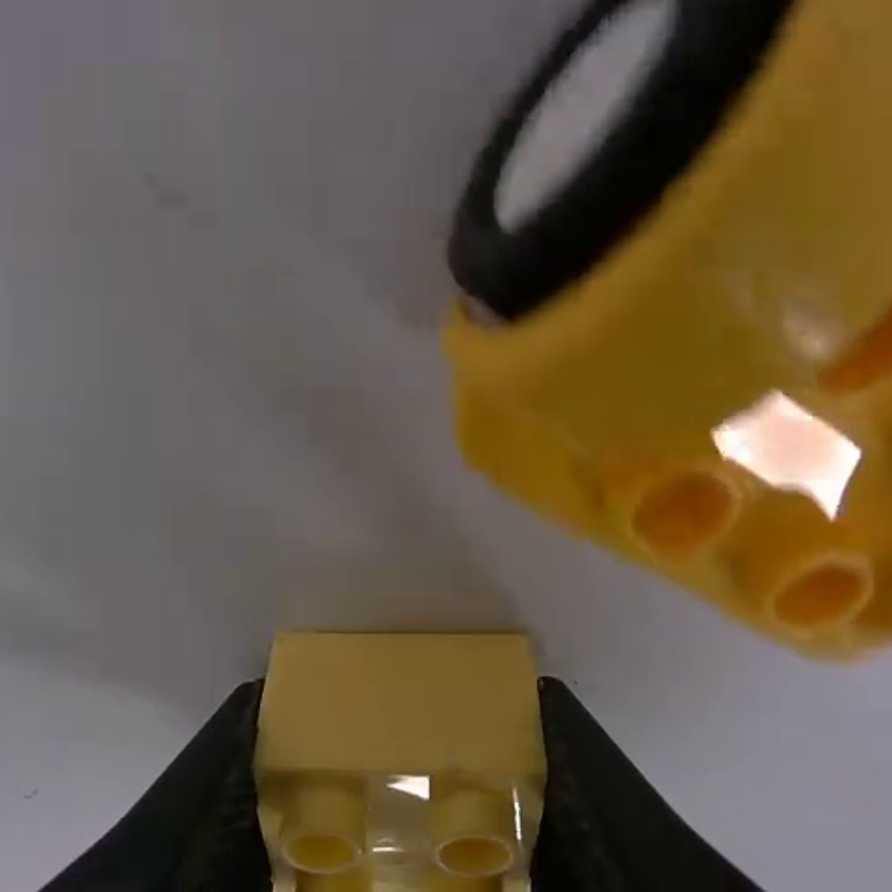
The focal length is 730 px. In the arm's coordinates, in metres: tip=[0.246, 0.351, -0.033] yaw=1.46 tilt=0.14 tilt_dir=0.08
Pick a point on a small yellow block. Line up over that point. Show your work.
Small yellow block: pixel (396, 718)
Going straight down, the gripper lands at: (403, 721)
Error right in the picture ≈ 0.000 m
Error up in the picture ≈ 0.013 m
Picture right, in the arm's axes = (cos(yaw), sin(yaw)) = (cos(1.46), sin(1.46)) = (0.111, 0.994)
Picture up, in the arm's axes = (-sin(yaw), cos(yaw)) = (-0.994, 0.111)
Move = error right × picture right + error up × picture up = 0.000 × (0.111, 0.994) + 0.013 × (-0.994, 0.111) = (-0.013, 0.001) m
Goal = tip + move = (0.246, 0.351) + (-0.013, 0.001) = (0.233, 0.352) m
Length of the move = √((-0.013)² + 0.001²) = 0.013 m
Lined up already (within 0.02 m)? 0.013 < 0.02, so yes
